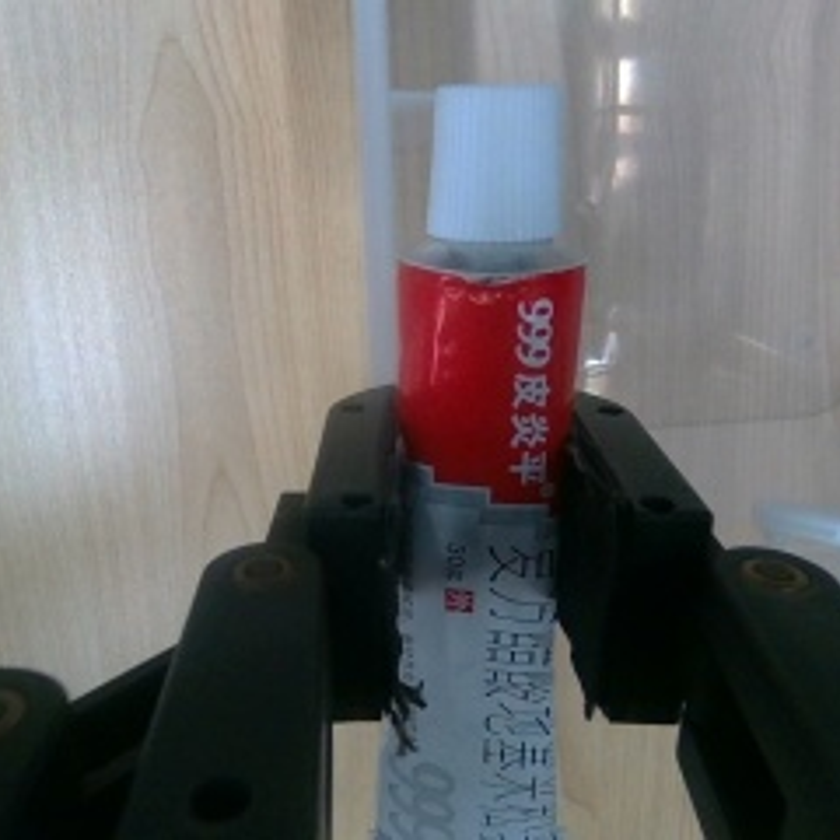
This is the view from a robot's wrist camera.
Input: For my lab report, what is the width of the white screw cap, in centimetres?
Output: 1.4 cm
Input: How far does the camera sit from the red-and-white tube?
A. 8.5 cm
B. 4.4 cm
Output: A. 8.5 cm
